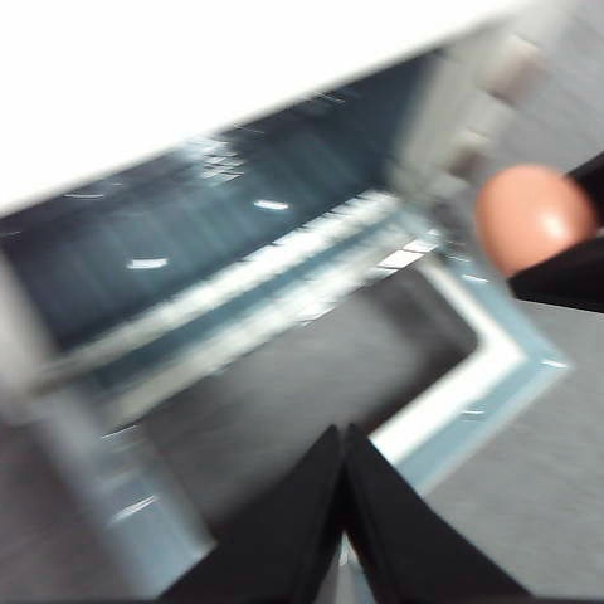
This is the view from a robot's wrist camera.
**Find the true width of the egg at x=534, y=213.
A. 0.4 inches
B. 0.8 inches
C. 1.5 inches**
C.

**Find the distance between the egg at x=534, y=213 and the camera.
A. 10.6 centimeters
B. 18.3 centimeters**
B.

